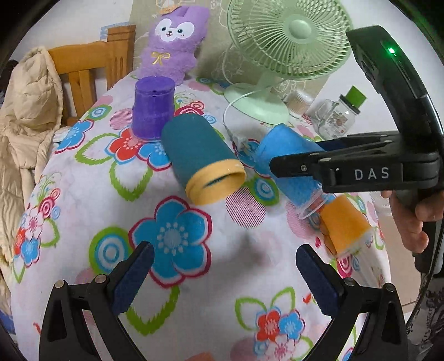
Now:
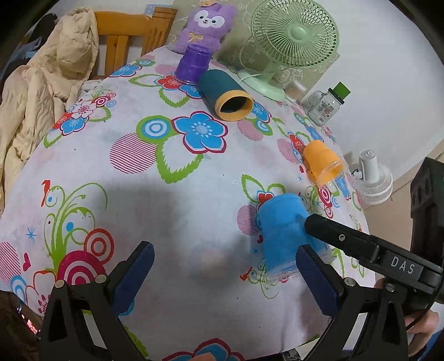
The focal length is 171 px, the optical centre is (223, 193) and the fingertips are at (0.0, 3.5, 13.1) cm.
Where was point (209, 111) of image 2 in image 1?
[181, 192]
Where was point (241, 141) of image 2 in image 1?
[233, 237]
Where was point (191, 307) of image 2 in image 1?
out of view
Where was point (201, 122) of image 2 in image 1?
[170, 223]
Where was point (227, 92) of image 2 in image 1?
[204, 169]
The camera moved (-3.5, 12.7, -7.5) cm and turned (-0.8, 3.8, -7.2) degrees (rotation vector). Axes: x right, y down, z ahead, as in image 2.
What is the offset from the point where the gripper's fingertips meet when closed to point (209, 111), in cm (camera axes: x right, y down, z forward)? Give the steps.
Match in image 1: (181, 192)
Lens distortion: too large to triangulate
Depth ~ 26.3 cm
Right of the camera ~ -2.5 cm
Down from the camera ~ -13.8 cm
From the fingertips = (right, down, depth) - fingertips = (-2.5, -13.8, 26.3) - (0.0, 3.5, 13.1) = (-2.5, -17.3, 13.2) cm
Between the fingers? no
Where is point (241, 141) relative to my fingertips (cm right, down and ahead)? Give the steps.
Match in image 1: (233, 237)
Lens distortion: small
Without the rotation = (233, 237) rotated by (0.8, -3.8, 7.2) degrees = (216, 235)
Disparity in y = 235 - 141 = 94 px
Pixels from centre = 235 - 193 = 42 px
Depth = (focal length * move down - pixels from centre * move ahead) / disparity = (171 * 12.7 - 42 * (-7.5)) / 94 = (2171.7 - (-315)) / 94 = 2486.7 / 94 = 26.5 cm
Right of the camera ~ 2.8 cm
Down from the camera ~ -8.4 cm
From the fingertips = (right, down, depth) - fingertips = (2.8, -8.4, 26.5) - (0.0, 3.5, 13.1) = (2.8, -11.9, 13.4) cm
Between the fingers? no
